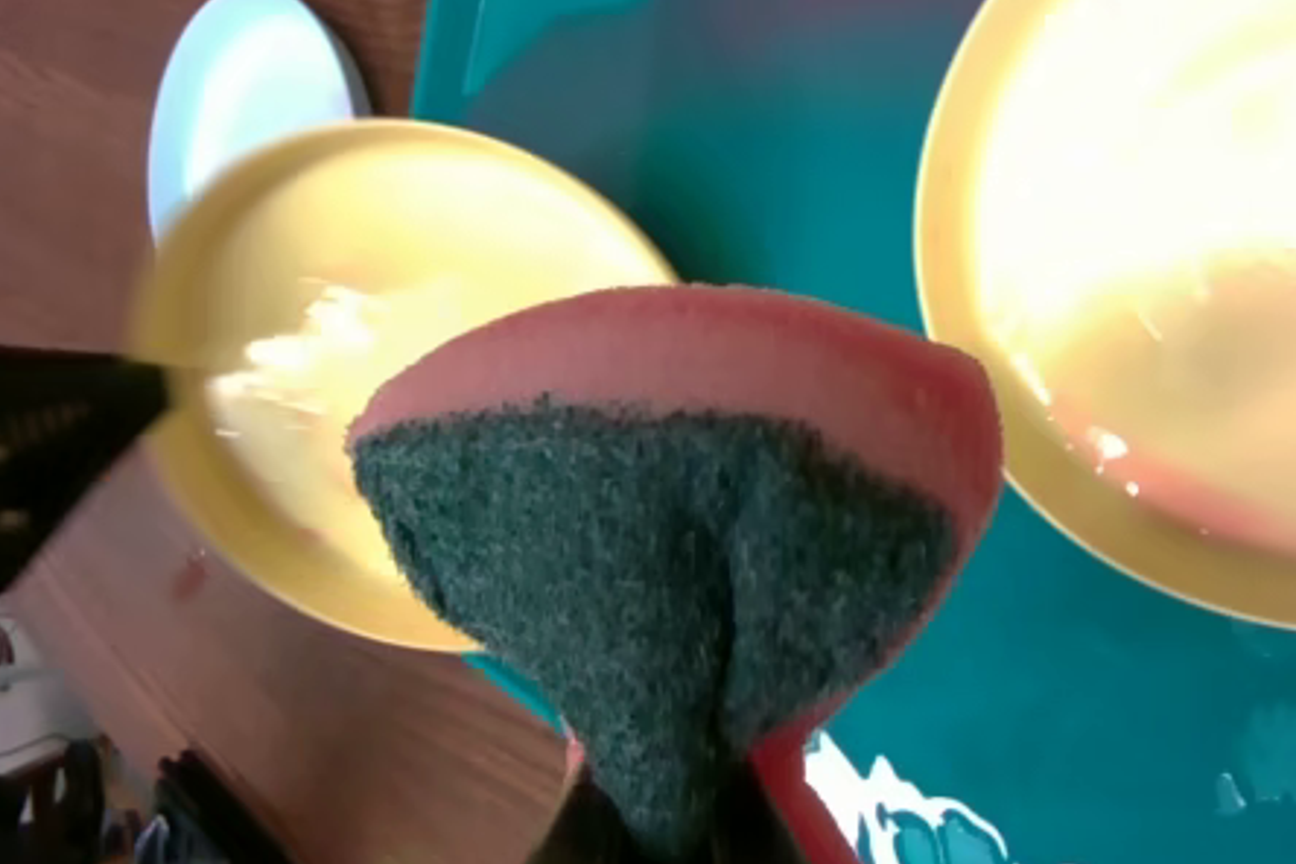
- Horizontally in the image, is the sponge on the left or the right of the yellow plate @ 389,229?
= right
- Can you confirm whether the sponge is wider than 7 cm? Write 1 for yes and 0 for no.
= 0
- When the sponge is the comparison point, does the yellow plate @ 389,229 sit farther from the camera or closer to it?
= farther
